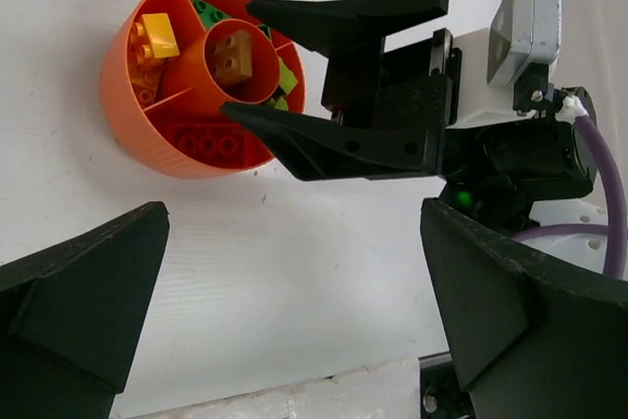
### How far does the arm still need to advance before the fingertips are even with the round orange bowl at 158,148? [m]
0.110

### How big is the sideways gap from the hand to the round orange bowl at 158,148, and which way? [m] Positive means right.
-0.096

